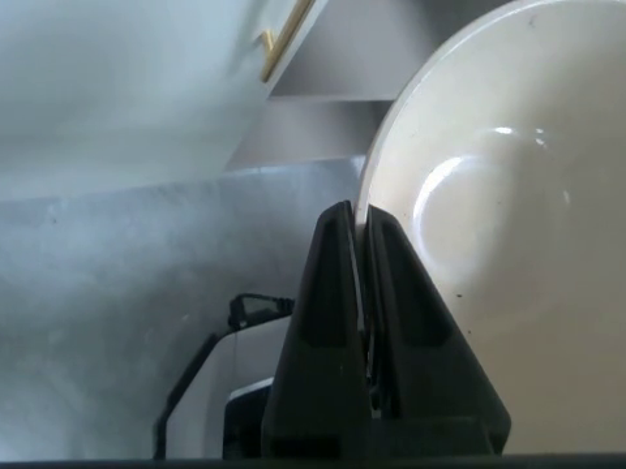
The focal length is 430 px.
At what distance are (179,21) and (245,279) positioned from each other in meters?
0.628

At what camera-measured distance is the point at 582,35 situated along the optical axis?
0.130m

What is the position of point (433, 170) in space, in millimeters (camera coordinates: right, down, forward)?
(47, -25, 163)

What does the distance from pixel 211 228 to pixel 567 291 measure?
2.550 ft

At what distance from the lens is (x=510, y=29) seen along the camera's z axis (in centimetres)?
12.6

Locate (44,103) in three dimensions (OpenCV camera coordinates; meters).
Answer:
(-0.249, -0.122, 0.397)

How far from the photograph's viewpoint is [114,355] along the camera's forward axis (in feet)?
2.553

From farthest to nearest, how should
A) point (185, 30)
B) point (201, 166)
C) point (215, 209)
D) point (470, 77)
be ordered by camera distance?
1. point (215, 209)
2. point (201, 166)
3. point (185, 30)
4. point (470, 77)

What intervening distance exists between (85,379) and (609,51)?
86.1 centimetres

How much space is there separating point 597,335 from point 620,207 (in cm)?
5.1

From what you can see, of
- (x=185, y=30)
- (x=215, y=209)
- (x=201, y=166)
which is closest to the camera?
(x=185, y=30)

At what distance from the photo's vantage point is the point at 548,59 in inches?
5.48

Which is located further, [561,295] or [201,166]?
[201,166]

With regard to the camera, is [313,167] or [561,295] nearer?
[561,295]

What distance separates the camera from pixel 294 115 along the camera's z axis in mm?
825

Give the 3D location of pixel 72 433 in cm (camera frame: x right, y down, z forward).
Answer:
(-42.1, 34.8, 73.9)

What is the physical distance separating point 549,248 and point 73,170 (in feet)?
2.002

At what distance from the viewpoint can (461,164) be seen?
16.6cm

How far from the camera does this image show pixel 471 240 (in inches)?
6.73

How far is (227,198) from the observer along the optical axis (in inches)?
35.32

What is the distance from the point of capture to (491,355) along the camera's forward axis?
0.162 metres

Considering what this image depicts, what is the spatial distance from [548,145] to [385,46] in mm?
490

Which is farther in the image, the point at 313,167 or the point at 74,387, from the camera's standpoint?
the point at 313,167
